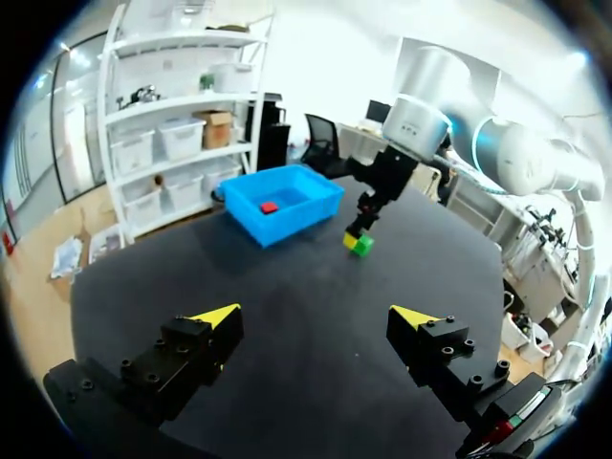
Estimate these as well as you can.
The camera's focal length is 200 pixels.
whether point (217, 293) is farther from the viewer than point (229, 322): yes
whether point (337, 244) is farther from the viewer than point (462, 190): no
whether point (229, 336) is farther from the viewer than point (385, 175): no
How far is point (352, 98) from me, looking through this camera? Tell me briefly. 2538 millimeters or so.
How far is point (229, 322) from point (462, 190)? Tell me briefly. Straight line: 3198 millimeters.
